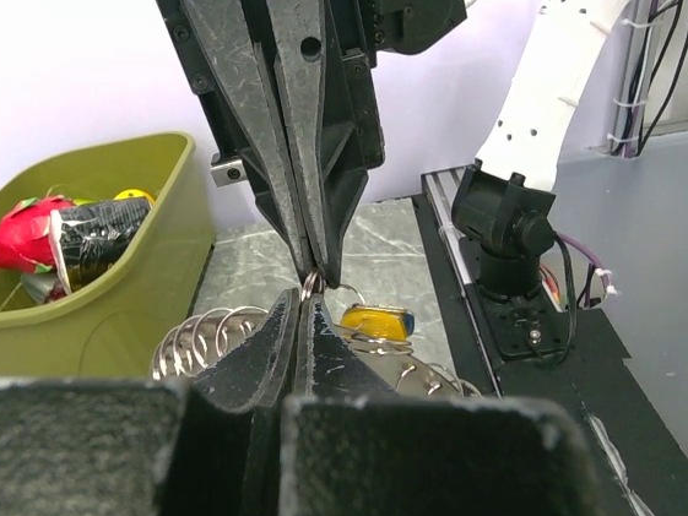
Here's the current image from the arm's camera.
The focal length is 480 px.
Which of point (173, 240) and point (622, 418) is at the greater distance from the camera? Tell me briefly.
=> Point (173, 240) is farther.
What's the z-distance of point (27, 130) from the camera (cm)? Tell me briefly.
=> Looks like 71.1 centimetres.
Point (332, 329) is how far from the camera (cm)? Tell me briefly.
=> Looks like 11.2 centimetres.
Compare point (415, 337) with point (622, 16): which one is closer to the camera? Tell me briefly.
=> That would be point (415, 337).
